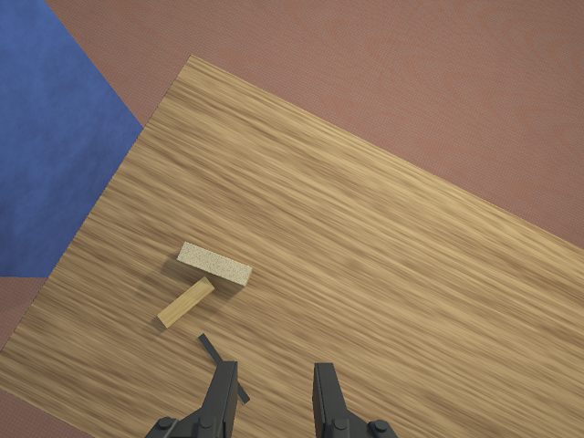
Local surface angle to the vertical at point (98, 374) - 90 deg
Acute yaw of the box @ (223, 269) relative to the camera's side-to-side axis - 21 deg
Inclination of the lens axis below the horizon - 79 deg
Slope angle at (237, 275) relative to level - 0 deg
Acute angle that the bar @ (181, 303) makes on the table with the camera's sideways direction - 41 deg
